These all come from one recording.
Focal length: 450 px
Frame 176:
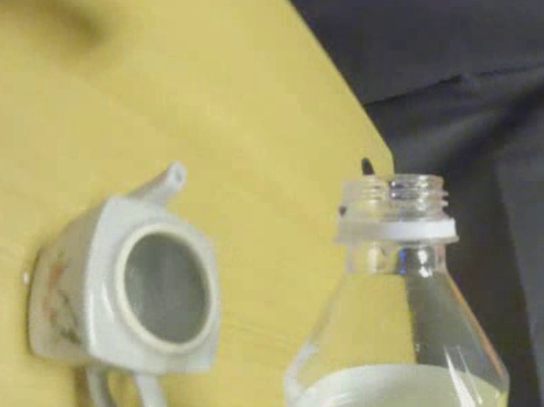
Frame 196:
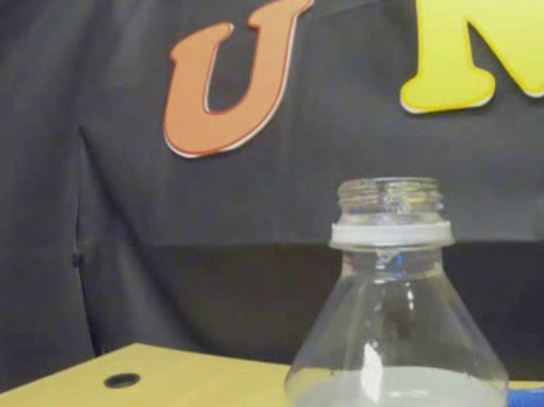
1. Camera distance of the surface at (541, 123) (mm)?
378mm
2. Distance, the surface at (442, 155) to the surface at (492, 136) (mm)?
61mm
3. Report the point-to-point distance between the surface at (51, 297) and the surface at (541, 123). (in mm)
969mm
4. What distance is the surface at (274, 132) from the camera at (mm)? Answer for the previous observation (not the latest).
461mm
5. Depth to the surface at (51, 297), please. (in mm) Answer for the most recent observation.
874mm
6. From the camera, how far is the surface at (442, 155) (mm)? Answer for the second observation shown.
447mm
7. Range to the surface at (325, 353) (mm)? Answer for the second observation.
96mm
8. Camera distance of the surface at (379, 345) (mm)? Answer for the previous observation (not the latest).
88mm
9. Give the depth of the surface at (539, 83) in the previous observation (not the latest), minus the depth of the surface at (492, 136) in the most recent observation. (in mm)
408mm
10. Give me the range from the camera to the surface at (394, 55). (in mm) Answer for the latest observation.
503mm
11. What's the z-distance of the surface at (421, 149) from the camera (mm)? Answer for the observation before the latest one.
845mm
